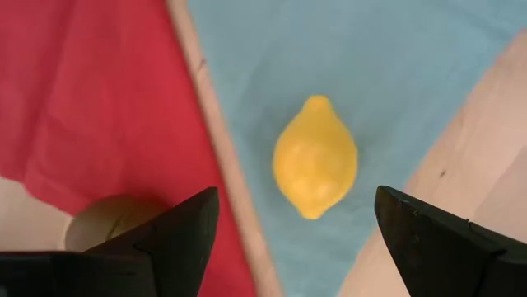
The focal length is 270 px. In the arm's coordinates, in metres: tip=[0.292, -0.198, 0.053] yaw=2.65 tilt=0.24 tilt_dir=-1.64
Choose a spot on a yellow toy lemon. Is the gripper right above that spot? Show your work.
Yellow toy lemon: pixel (315, 157)
Going straight down, the gripper lands at: (291, 185)
Gap right in the picture ≈ 0.012 m
Gap up in the picture ≈ 0.014 m
Picture right, in the arm's axes = (cos(yaw), sin(yaw)) = (cos(2.65), sin(2.65)) = (-0.882, 0.472)
Picture up, in the arm's axes = (-sin(yaw), cos(yaw)) = (-0.472, -0.882)
Move = gap right × picture right + gap up × picture up = 0.012 × (-0.882, 0.472) + 0.014 × (-0.472, -0.882) = (-0.017, -0.007) m
Goal = tip + move = (0.292, -0.198) + (-0.017, -0.007) = (0.275, -0.205) m
Distance to move = √((-0.017)² + (-0.007)²) = 0.018 m
Lined up (within 0.02 m)? 0.018 < 0.02, so yes
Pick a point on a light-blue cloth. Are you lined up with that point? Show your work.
Light-blue cloth: pixel (387, 74)
Going straight down, the gripper lands at: (291, 185)
Gap right in the picture ≈ 0.052 m
Gap up in the picture ≈ 0.056 m
Picture right, in the arm's axes = (cos(yaw), sin(yaw)) = (cos(2.65), sin(2.65)) = (-0.882, 0.472)
Picture up, in the arm's axes = (-sin(yaw), cos(yaw)) = (-0.472, -0.882)
Move = gap right × picture right + gap up × picture up = 0.052 × (-0.882, 0.472) + 0.056 × (-0.472, -0.882) = (-0.072, -0.025) m
Goal = tip + move = (0.292, -0.198) + (-0.072, -0.025) = (0.220, -0.223) m
Distance to move = √((-0.072)² + (-0.025)²) = 0.076 m
Lined up (within 0.02 m)? 0.076 ≥ 0.02, so no
